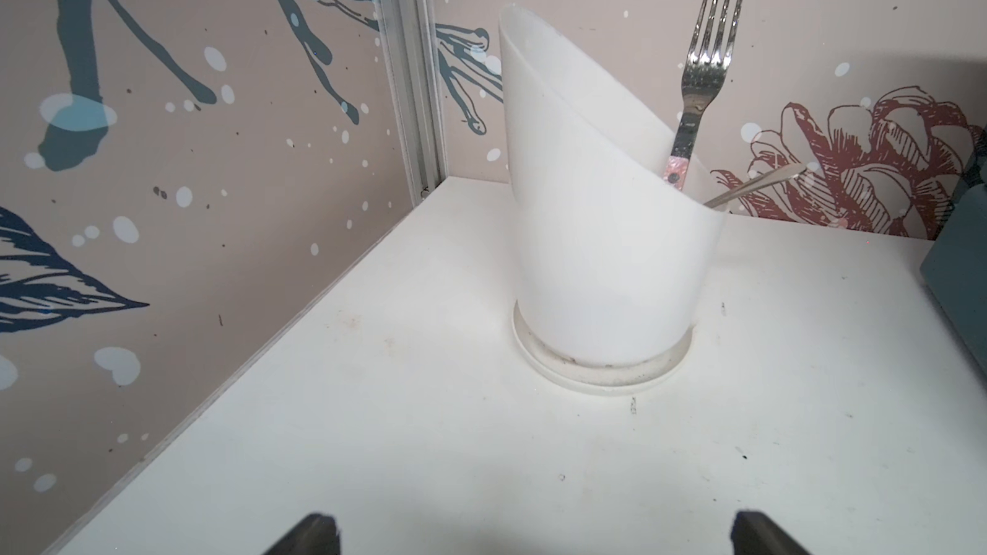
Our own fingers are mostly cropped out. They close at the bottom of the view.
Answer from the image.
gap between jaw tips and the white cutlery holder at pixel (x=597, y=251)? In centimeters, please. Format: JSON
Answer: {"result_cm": 11.0}
